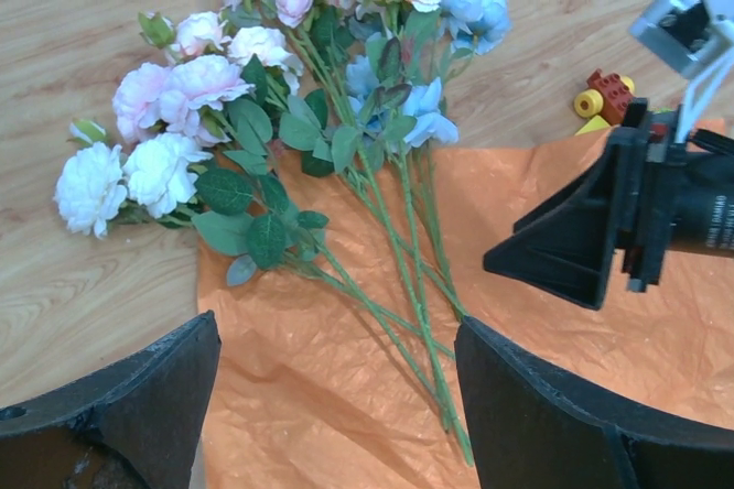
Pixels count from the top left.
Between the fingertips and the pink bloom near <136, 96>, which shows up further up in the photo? the pink bloom near <136, 96>
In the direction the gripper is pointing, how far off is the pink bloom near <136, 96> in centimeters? 27.1
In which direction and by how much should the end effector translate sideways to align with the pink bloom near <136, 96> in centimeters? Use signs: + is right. -16.7
